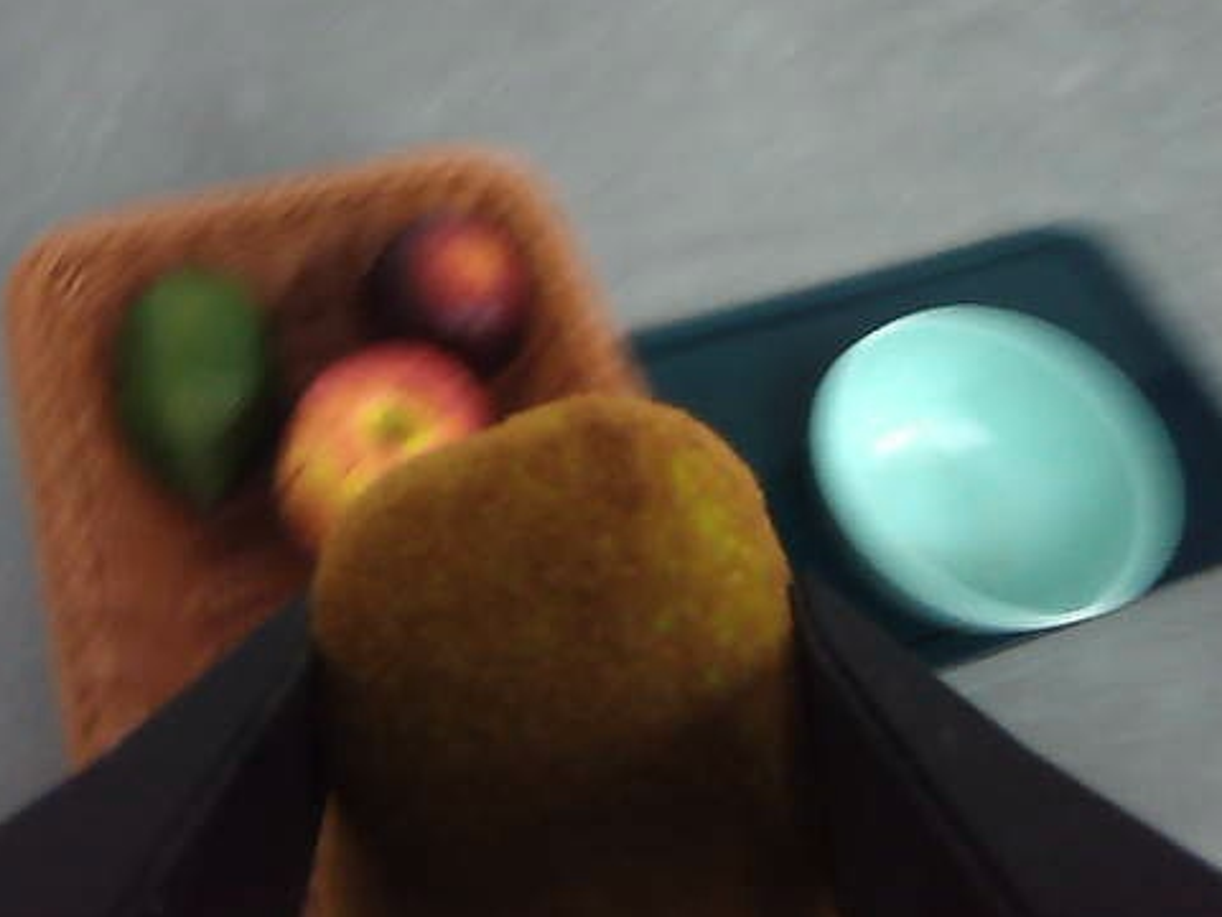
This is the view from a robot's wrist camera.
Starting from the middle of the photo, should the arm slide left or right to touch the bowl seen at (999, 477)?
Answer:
Right.
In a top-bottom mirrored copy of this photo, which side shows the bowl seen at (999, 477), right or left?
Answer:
Right.
